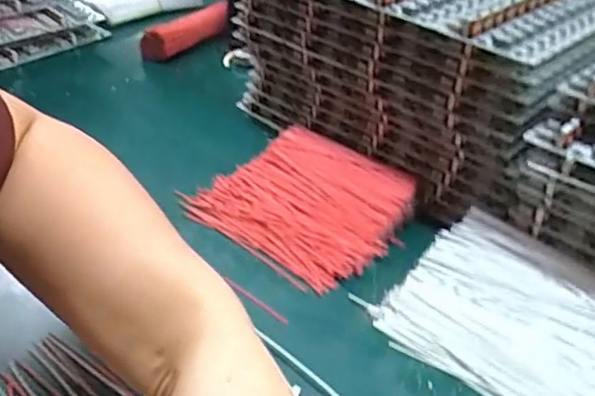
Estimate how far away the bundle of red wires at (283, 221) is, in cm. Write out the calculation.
Opposite edges: (178, 194), (416, 187)
Physical span ≈ 19.9 cm
Span in pixels = √((416 - 178)² + (194 - 187)²) = 238 px
Focal length ≈ 560 px
Distance from the camera = focal length × physical span / span in pixels = 560 × 19.9 / 238 = 46.8 cm
